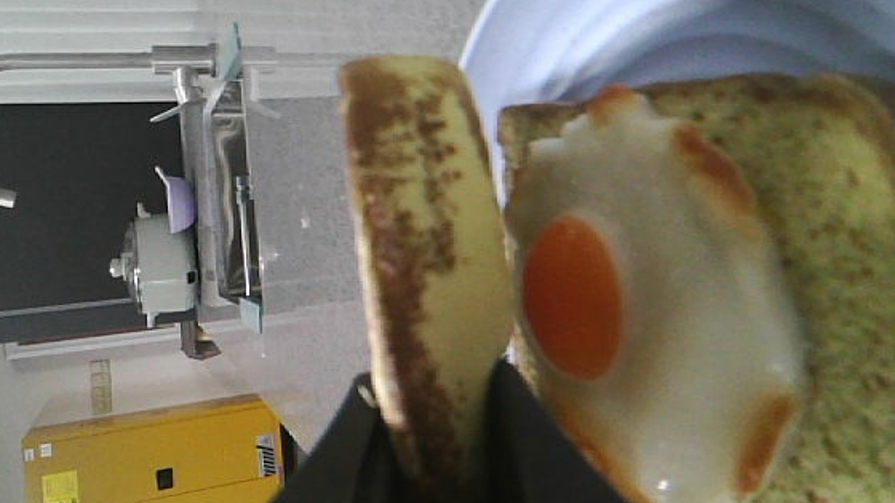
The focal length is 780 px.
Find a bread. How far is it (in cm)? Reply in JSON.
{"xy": [425, 208], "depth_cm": 9.6}
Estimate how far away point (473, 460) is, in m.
0.096
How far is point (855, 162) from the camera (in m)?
0.121
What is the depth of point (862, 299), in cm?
12.1
